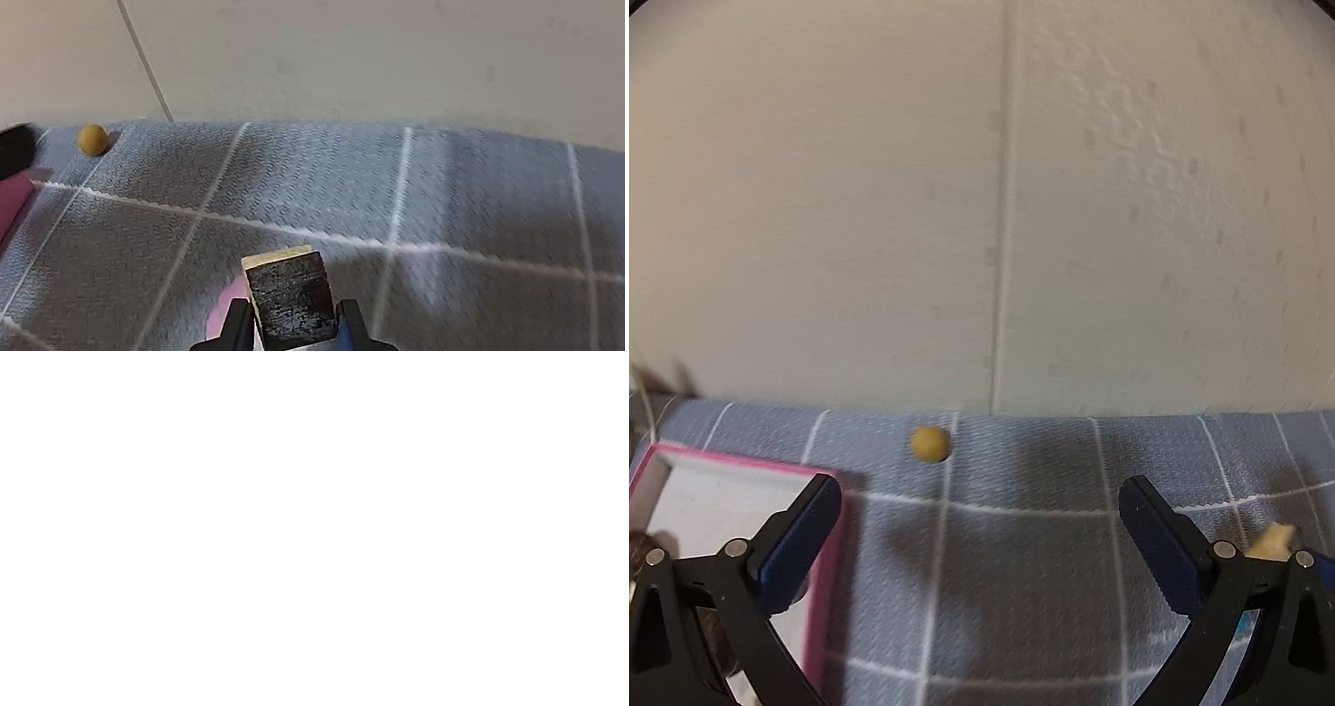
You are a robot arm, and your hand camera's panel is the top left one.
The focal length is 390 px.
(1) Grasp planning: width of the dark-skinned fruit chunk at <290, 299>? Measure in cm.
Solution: Measured across, the dark-skinned fruit chunk at <290, 299> comes to 2.4 centimetres.
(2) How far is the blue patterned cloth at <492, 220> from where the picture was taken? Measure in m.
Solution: The distance between the lens and the blue patterned cloth at <492, 220> is 0.187 metres.
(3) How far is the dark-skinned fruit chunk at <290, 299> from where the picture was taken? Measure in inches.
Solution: The distance between the lens and the dark-skinned fruit chunk at <290, 299> is 4.5 inches.
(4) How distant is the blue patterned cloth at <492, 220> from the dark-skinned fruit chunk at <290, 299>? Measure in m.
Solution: From the dark-skinned fruit chunk at <290, 299> to the blue patterned cloth at <492, 220> it is 0.130 metres.
